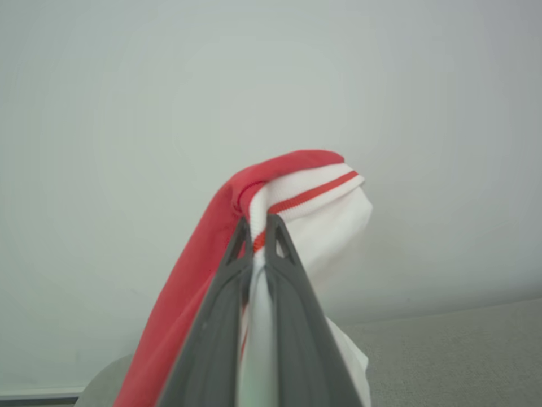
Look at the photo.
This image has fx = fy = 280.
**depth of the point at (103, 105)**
about 39.5 cm

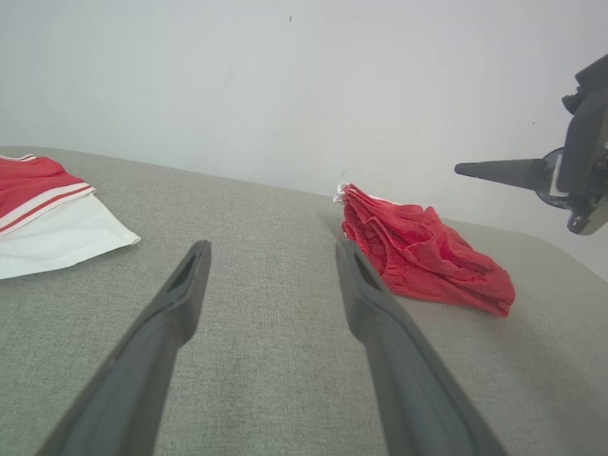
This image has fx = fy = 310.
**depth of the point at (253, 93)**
about 58.3 cm

